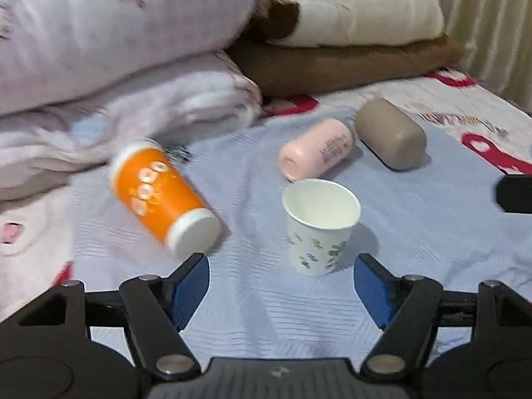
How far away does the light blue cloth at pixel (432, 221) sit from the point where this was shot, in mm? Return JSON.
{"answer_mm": 428}

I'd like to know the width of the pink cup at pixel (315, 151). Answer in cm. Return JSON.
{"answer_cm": 5.7}

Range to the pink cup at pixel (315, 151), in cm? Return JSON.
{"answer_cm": 45.2}

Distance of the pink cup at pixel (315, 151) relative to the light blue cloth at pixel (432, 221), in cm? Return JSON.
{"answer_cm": 17.7}

